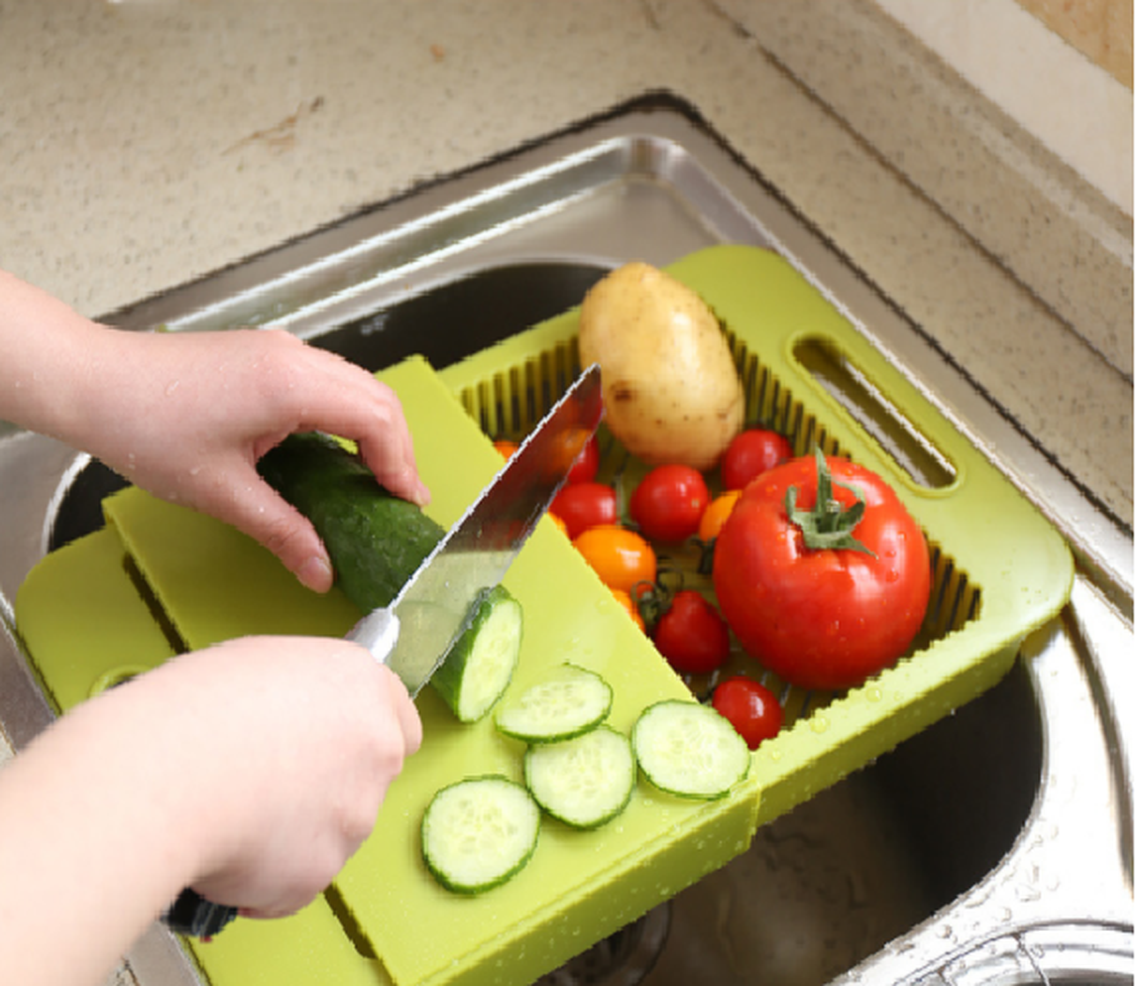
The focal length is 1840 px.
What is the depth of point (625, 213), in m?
0.893
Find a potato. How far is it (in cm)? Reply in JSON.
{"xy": [661, 368], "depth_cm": 75.6}
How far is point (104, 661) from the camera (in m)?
0.696
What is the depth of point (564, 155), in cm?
89.1
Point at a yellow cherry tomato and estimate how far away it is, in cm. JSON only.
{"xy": [617, 556], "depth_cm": 75.1}
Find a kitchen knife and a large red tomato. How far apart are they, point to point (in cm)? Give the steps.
Kitchen knife: pixel (456, 576), depth ~ 63.6 cm
Large red tomato: pixel (821, 572), depth ~ 68.7 cm
Gap in the image plane ~ 13.3 cm
Depth gap = 68.7 - 63.6 = 5.1 cm
Distance = sqrt(gap in the image plane**2 + depth gap**2) = sqrt(13.3**2 + 5.1**2) = 14.2 cm
